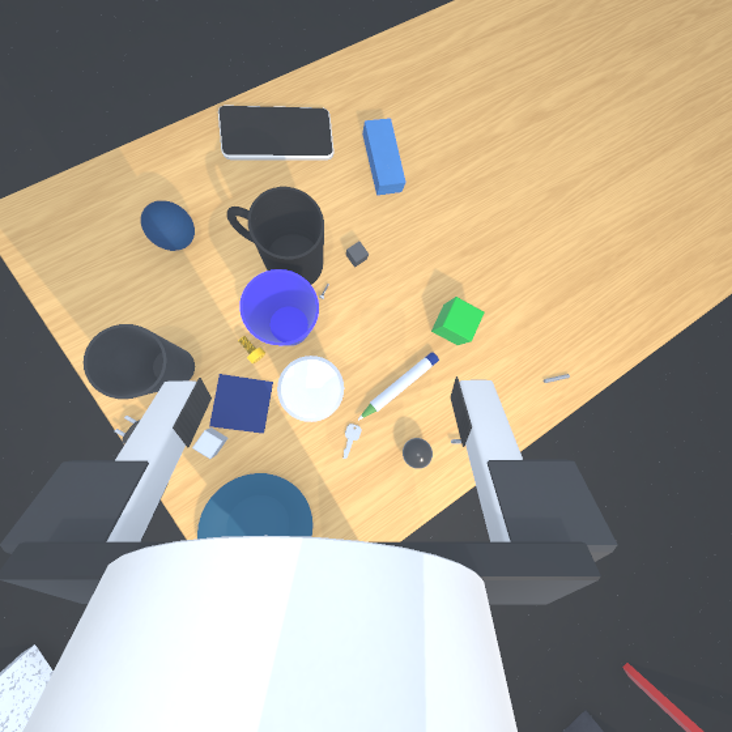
what is distance between the key at (350, 437) and the mug at (285, 230)
In inches, please.

about 11.5 inches

How far does the cup at (279, 307) sit from the can at (310, 388)? In inches, please.

about 6.4 inches

From this vantage point, how far off is the tile at (241, 404)? In inches, please.

about 16.2 inches

How far is the key at (350, 437) from where the picture was taken? In inches, please.

about 16.9 inches

Which object, the bolt at (251, 349) or the can at (310, 388), has more distance to the camera?

the bolt

camera-to-surface at (37, 135) minus camera-to-mug at (285, 230)? In inches, please.

about 28.9 inches

Could you check which is nearer to the camera, the surface at (79, 458) or the cup at (279, 307)?

the cup at (279, 307)

need distance the surface at (586, 252) to the tile at (241, 404)
In inches, please.

about 22.7 inches

